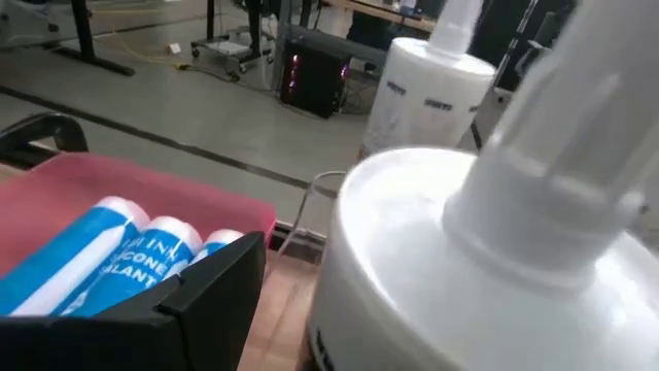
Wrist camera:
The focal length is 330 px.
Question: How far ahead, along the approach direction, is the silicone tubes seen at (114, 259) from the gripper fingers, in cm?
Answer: ~10.5 cm

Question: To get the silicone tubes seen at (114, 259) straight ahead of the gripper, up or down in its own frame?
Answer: Down

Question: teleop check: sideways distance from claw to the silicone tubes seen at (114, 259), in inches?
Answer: Left 6.6 in

